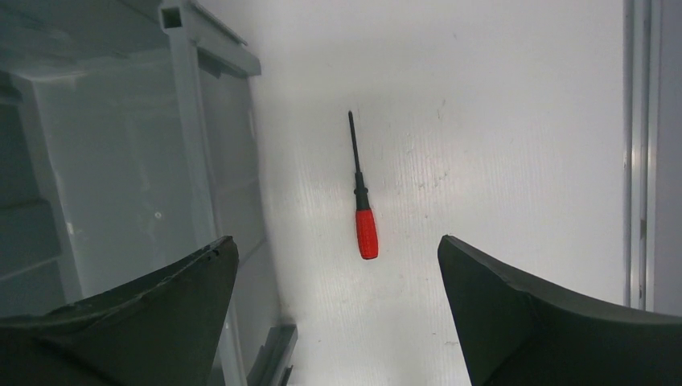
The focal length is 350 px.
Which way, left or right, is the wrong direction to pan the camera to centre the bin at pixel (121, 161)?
right

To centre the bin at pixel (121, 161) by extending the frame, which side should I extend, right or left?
left

